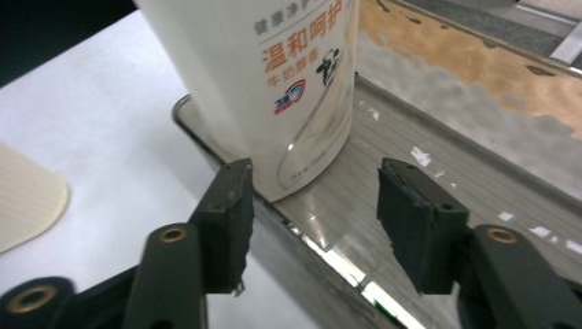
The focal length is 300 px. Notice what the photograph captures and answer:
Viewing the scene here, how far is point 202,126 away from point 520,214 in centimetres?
19.9

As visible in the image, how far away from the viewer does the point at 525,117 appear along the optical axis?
17.6cm

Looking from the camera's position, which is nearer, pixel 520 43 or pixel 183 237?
pixel 183 237

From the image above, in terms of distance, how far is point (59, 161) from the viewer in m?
0.251

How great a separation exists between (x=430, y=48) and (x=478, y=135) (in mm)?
70

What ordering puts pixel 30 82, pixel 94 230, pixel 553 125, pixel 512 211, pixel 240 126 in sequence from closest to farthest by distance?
pixel 240 126 → pixel 553 125 → pixel 512 211 → pixel 94 230 → pixel 30 82

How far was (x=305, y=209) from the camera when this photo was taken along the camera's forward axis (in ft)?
0.666

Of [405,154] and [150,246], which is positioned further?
[405,154]

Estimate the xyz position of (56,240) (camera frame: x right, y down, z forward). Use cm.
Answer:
(-16.9, 5.5, 21.4)

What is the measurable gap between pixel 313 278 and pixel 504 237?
13.1cm

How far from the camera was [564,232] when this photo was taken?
0.177m

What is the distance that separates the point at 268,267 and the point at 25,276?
0.553 feet

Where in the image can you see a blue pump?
(275, 82)

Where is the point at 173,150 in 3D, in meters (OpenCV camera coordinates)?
(-0.096, -0.011, 0.244)

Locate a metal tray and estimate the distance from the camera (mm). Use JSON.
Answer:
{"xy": [472, 187], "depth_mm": 198}

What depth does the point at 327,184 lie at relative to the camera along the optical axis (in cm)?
21.1

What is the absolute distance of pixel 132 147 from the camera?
0.250 m

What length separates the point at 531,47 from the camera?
110.3 cm

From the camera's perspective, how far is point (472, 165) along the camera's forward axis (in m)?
0.206
